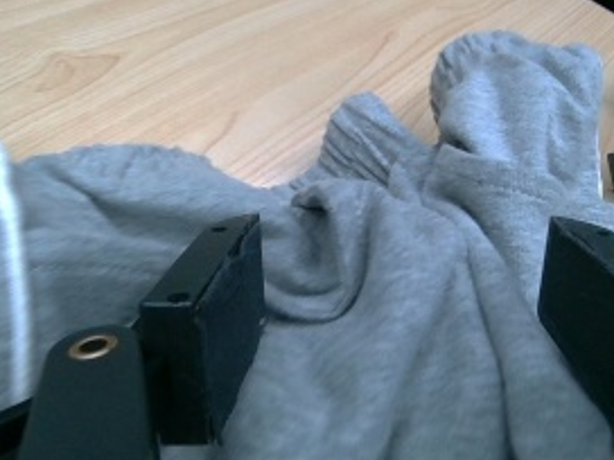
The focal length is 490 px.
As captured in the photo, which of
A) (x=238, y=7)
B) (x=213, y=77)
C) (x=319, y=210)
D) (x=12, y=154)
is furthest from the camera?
(x=238, y=7)

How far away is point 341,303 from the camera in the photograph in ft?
0.29

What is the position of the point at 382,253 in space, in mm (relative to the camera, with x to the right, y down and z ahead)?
(14, 4, 89)

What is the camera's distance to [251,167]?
8.19 inches

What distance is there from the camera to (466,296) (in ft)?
0.29

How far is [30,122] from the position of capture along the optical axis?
0.685 ft

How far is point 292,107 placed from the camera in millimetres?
232

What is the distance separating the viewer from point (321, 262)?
9.9 centimetres

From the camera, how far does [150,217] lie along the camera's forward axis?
0.368 ft

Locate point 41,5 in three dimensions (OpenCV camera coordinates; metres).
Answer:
(-0.129, -0.110, 0.252)

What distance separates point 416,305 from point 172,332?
0.04 metres

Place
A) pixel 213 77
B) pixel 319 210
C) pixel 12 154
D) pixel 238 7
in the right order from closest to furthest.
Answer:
pixel 319 210, pixel 12 154, pixel 213 77, pixel 238 7

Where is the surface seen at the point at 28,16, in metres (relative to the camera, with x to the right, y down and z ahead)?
(-0.132, -0.102, 0.245)

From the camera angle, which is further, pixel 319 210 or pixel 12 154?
pixel 12 154

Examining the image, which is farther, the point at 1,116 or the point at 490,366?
the point at 1,116

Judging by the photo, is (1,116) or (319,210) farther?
(1,116)

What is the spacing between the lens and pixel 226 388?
77mm

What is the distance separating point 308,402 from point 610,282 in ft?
0.17

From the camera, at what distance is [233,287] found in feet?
0.27

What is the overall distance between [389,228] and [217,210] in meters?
0.04

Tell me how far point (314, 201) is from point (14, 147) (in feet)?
0.50

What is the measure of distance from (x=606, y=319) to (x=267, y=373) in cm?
5.5

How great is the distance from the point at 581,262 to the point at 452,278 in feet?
0.07
